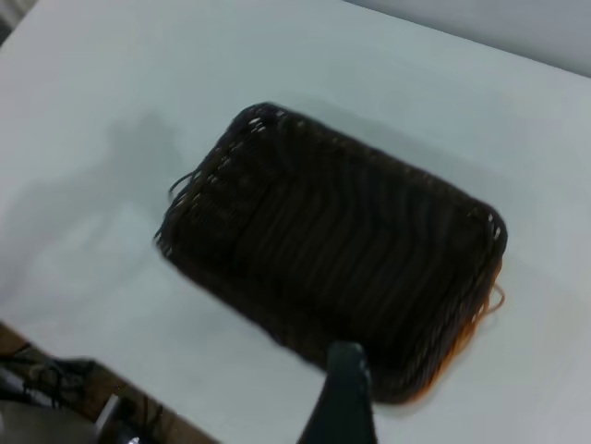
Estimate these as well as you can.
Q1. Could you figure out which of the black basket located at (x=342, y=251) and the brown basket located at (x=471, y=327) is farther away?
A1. the black basket

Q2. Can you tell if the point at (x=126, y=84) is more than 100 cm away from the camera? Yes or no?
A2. no

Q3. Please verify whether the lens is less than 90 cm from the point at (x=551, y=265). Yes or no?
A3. yes

